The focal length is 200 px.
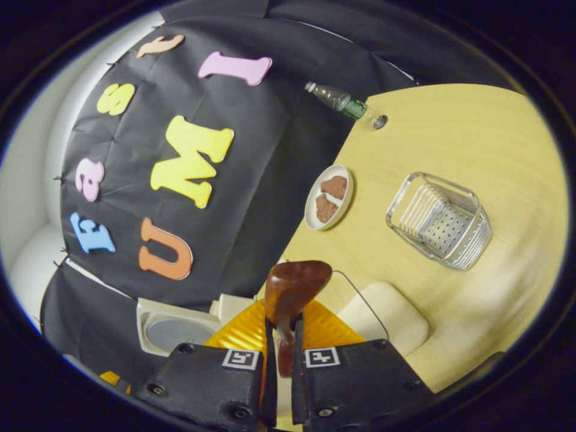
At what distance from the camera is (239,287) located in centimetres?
84.3

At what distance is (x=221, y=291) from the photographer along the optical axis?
845 millimetres

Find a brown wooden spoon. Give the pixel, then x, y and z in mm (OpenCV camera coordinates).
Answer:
(294, 288), at (3, 35, 77)

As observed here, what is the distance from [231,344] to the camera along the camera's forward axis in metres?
0.072

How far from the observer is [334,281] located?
0.379 m

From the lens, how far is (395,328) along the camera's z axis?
0.188m

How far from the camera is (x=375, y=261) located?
11.93 inches

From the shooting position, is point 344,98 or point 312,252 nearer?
point 344,98

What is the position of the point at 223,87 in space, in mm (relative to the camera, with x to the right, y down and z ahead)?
(-232, -544, 538)

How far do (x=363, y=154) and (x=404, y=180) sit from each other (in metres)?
0.189

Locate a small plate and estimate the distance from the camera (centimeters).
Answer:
(329, 197), 52.8 centimeters

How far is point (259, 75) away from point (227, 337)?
0.798 metres

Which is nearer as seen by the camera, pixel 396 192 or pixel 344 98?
pixel 396 192

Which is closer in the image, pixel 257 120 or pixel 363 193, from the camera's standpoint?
pixel 363 193

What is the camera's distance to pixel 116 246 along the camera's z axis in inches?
27.41

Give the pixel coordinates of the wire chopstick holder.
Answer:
(440, 221)

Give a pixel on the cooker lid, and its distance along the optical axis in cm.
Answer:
(177, 327), 32.6 cm

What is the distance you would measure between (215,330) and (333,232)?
398mm

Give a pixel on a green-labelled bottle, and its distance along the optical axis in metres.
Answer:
(339, 100), 0.361 metres

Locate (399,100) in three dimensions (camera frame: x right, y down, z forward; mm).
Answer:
(293, -340, 349)

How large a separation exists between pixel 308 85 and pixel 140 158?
73.1 cm

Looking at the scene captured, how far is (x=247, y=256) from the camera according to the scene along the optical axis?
31.18 inches
